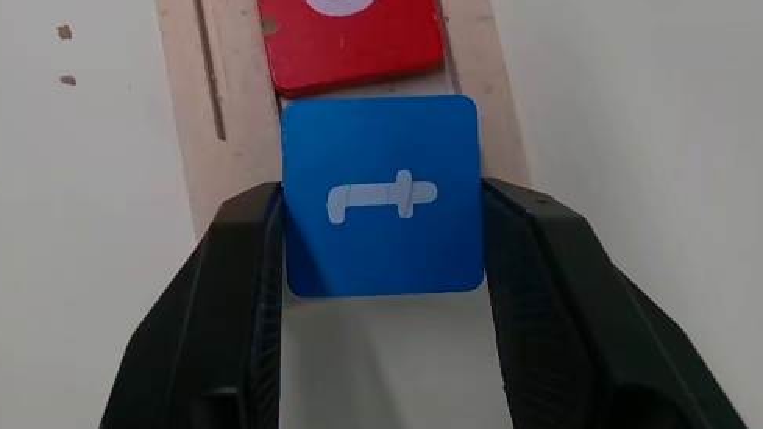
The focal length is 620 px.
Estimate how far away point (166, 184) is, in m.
0.128
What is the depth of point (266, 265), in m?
0.076
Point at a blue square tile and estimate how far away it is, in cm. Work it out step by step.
Position in the image: (383, 186)
Edges: (379, 99), (385, 294)
Apparent size = √((385 − 379)² + (294 − 99)²) = 195 px
Real size ≈ 3.1 cm
Distance from the camera = focal length × real size ÷ apparent size = 620 × 3.1 ÷ 195 = 9.9 cm
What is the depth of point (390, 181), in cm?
9.7
